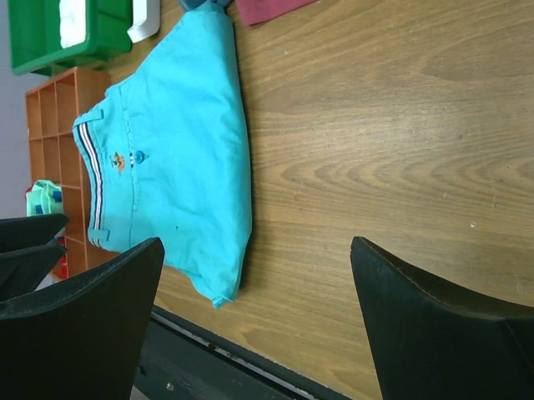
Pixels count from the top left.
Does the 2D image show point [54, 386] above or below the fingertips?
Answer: below
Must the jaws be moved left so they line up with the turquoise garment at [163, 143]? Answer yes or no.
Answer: yes
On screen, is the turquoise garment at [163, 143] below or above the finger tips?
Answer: above
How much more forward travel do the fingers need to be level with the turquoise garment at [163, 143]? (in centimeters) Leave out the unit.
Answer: 21
